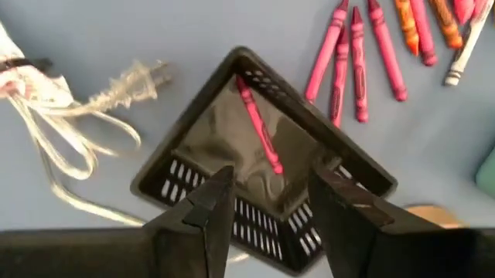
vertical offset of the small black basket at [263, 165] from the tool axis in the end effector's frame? Down by 4 cm
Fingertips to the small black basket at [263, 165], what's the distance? Roughly 11 cm
